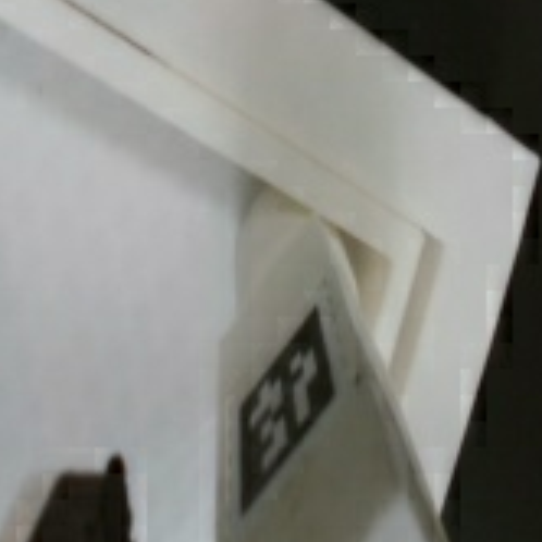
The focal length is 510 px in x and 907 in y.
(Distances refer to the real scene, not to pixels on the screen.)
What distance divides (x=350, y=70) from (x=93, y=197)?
0.08 m

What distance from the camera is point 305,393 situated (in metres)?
0.09

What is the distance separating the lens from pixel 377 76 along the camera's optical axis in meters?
0.12

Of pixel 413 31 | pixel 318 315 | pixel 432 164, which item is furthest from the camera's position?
pixel 413 31

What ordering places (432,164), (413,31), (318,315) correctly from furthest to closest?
1. (413,31)
2. (432,164)
3. (318,315)

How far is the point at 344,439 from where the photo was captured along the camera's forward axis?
0.253 ft

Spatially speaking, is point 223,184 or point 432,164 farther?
point 223,184

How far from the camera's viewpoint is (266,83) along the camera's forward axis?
122 millimetres

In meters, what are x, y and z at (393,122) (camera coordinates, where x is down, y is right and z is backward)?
(-0.021, 0.030, -0.126)

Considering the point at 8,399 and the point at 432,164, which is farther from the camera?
the point at 8,399

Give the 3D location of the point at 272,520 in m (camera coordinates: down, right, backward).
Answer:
(0.022, 0.000, -0.081)

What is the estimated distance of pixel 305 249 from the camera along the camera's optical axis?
0.391 feet

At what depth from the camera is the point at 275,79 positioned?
0.12 m

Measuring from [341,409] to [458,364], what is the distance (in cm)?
7.3

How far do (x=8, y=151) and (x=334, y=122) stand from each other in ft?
0.29

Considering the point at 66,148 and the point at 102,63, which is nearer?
the point at 102,63

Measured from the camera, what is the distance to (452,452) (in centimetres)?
14.7

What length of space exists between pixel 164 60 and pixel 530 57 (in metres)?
0.11

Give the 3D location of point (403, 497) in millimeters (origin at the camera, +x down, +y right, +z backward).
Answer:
(16, 17, -64)

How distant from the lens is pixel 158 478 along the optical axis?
170mm

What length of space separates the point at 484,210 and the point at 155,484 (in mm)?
111

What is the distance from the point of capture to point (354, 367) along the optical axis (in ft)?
0.28

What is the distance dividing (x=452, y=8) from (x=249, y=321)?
0.08 metres
